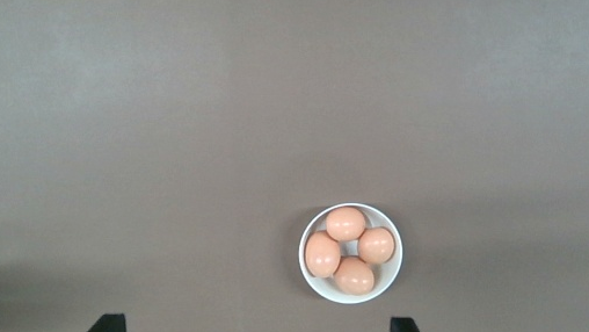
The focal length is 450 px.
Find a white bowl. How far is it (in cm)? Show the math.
Position in the image: (385, 272)
Endpoints: (298, 253), (401, 253)
Size in the image = 401 - 298 = 103 px
Real size ≈ 12.2 cm
Depth = focal length * real size / size in the image = 450 * 12.2 / 103 = 53.3 cm
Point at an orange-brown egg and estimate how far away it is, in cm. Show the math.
Position in the image: (320, 251)
Endpoints: (322, 231), (322, 276)
Size in the image = 276 - 231 = 45 px
Real size ≈ 5.1 cm
Depth = focal length * real size / size in the image = 450 * 5.1 / 45 = 51.0 cm
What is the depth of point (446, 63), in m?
0.537
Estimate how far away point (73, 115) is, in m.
0.543
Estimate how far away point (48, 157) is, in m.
0.549
